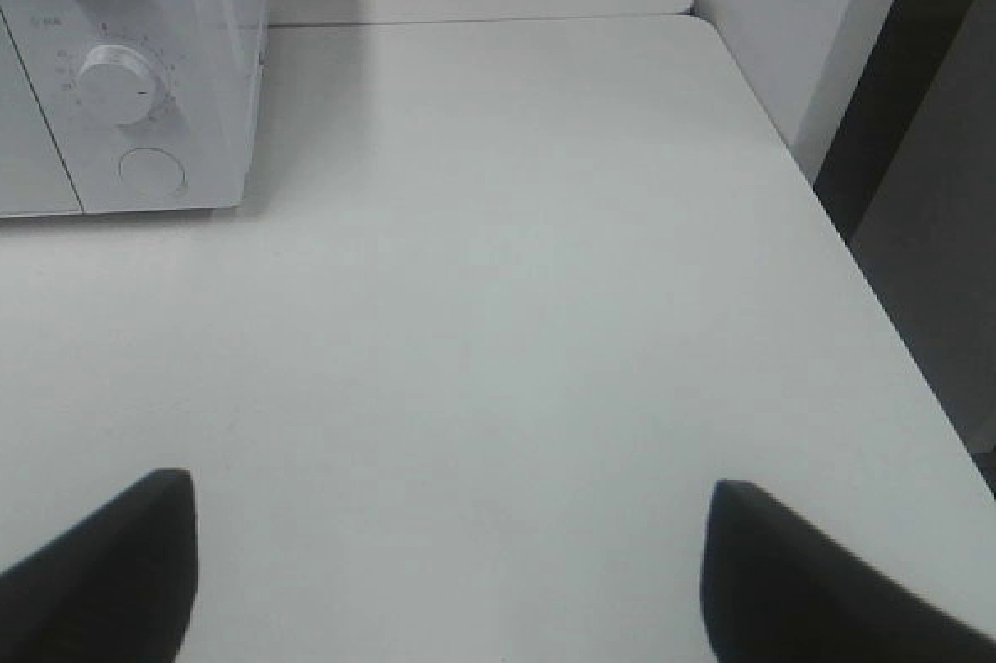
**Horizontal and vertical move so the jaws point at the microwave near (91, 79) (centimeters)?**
left by 17.5 and up by 3.2

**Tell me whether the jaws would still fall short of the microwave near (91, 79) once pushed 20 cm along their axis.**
yes

